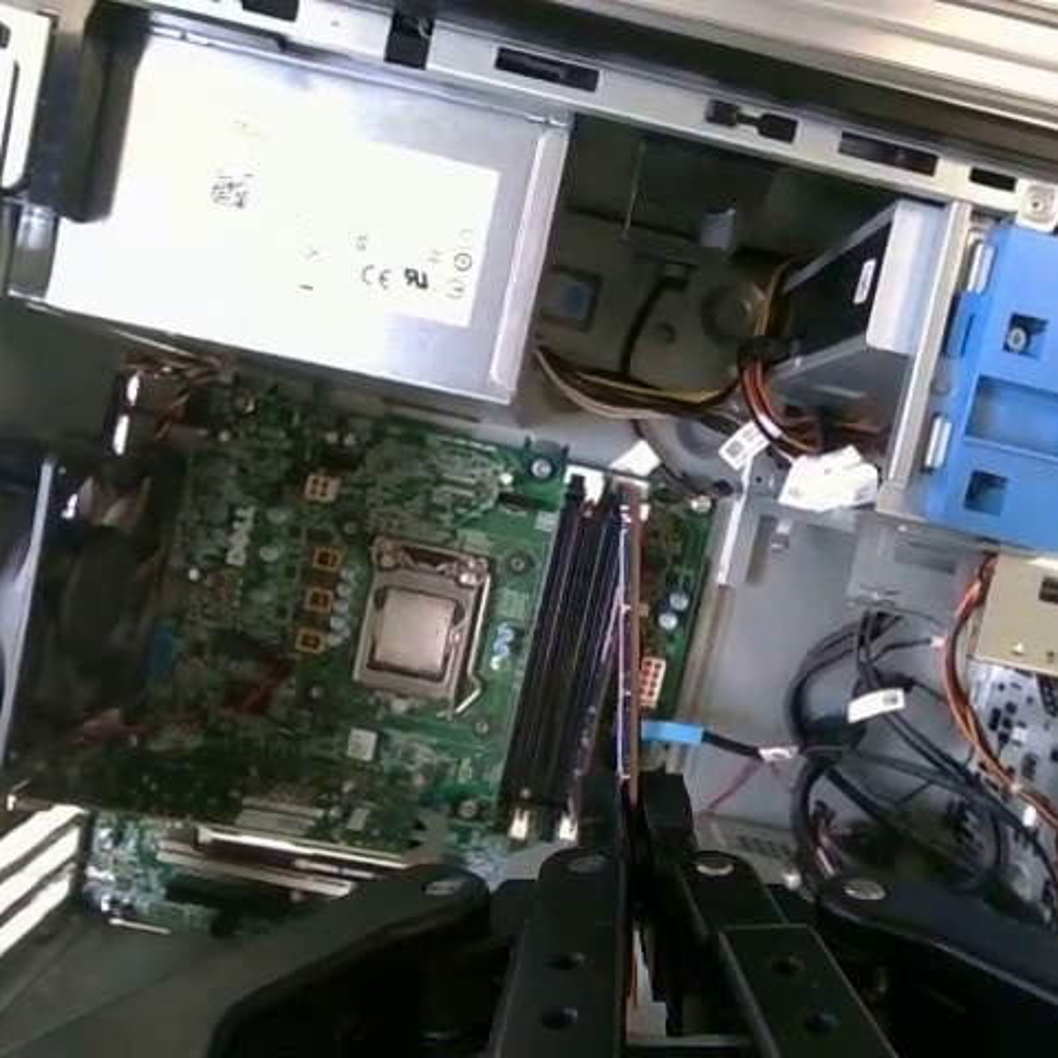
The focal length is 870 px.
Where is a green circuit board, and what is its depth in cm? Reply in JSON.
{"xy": [355, 563], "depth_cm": 38.3}
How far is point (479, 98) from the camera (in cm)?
23.1
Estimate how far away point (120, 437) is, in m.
0.320
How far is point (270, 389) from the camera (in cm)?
38.4
